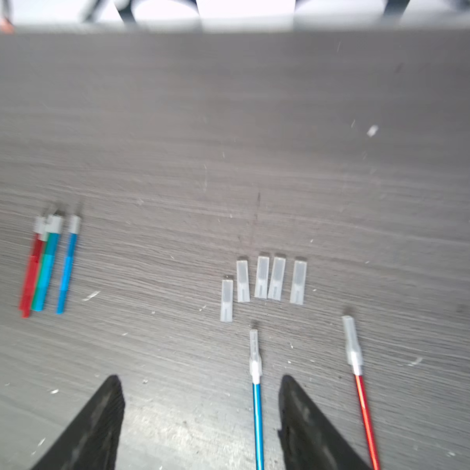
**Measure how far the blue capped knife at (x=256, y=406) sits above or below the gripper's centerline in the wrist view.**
Target offset 17.6cm down.

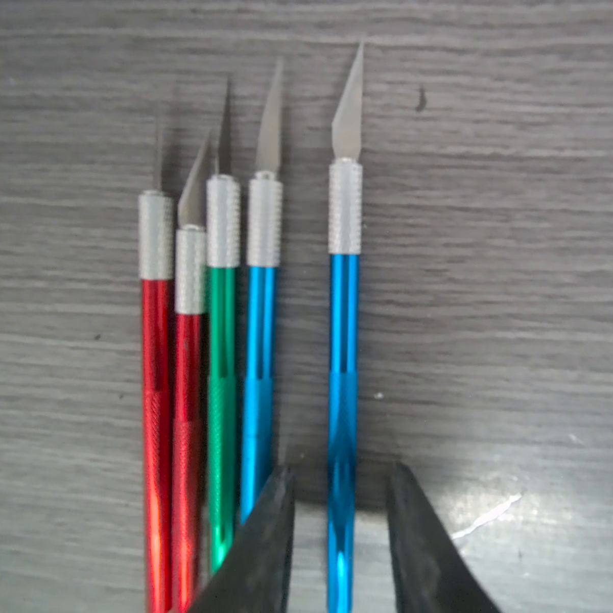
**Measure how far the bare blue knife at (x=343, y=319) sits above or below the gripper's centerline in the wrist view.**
Target offset 4.6cm up.

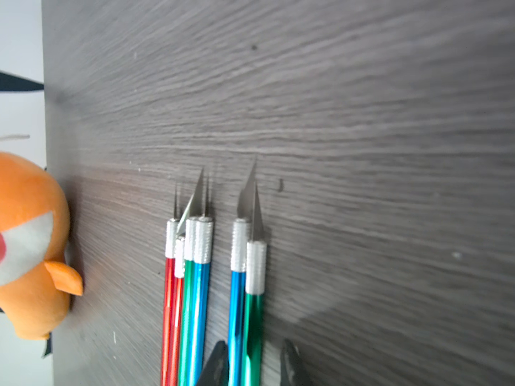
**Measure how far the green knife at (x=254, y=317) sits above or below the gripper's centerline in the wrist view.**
Target offset 0.9cm up.

